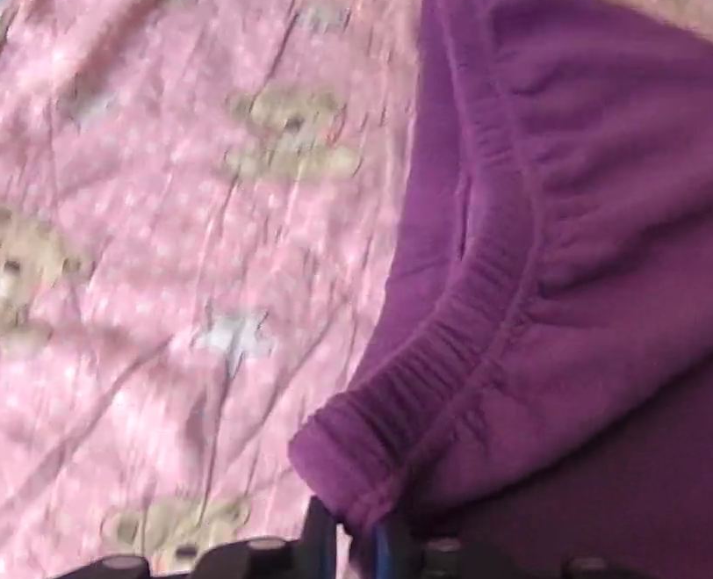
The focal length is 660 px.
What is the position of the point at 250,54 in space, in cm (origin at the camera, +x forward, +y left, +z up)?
(29.8, 5.0, 11.3)

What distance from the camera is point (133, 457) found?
0.683ft

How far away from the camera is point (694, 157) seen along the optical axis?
0.764ft

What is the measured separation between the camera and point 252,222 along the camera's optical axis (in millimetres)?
259

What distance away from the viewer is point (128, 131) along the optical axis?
0.853ft

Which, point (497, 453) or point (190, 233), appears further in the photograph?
point (190, 233)

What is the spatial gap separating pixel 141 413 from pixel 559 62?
0.699 feet

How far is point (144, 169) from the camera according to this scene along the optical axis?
257 mm

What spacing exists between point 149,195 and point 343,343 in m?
0.098

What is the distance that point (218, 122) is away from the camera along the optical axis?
0.275m

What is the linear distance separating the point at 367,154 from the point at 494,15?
0.085 m

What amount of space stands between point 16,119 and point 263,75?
11.4cm

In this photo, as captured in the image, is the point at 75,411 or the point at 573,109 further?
the point at 573,109

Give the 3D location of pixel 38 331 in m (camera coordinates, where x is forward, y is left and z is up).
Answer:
(0.215, 0.114, -0.013)

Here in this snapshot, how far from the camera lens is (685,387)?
0.683 feet

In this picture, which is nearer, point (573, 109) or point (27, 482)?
point (27, 482)

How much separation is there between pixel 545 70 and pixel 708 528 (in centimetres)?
18.6

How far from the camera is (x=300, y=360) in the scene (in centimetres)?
24.0

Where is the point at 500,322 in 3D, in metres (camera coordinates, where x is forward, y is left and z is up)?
(0.186, -0.042, -0.009)

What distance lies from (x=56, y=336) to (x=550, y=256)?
0.560 ft

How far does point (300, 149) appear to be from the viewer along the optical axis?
28.0cm

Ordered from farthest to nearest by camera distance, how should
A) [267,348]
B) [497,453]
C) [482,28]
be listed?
[482,28] > [267,348] > [497,453]

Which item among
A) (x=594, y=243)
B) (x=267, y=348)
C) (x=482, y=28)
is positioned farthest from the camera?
(x=482, y=28)
